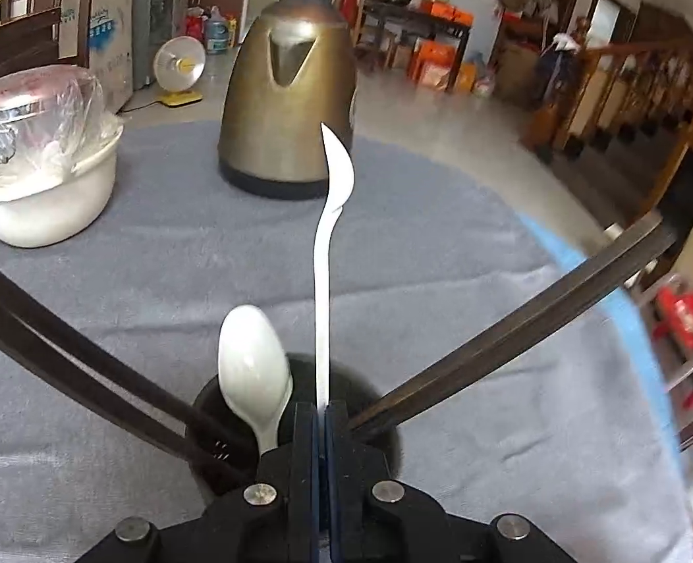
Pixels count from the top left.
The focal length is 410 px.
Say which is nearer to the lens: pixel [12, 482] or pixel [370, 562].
pixel [370, 562]

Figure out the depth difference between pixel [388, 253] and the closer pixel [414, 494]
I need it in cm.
32.2 centimetres

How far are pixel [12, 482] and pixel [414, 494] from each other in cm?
24.4 centimetres

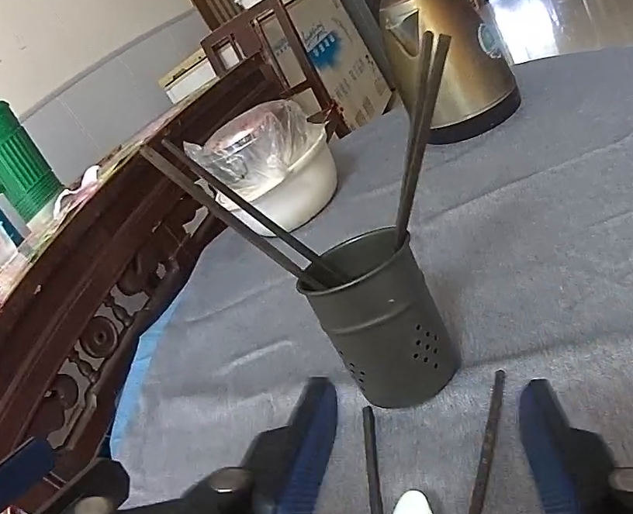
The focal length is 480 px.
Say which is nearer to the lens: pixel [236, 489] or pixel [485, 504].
pixel [236, 489]

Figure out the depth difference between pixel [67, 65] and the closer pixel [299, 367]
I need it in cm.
124.5 centimetres

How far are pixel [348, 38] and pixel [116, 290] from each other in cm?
221.0 centimetres

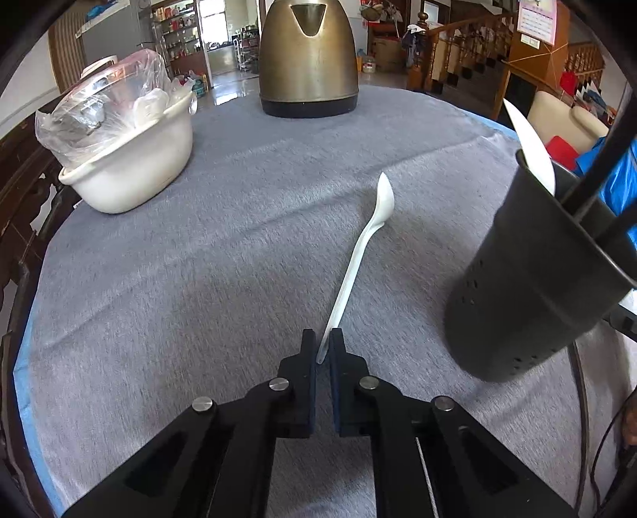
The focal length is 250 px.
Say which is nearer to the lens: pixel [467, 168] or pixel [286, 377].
pixel [286, 377]

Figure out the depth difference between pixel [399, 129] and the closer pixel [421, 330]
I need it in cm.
14.9 centimetres

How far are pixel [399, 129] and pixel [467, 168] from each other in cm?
11.1 centimetres

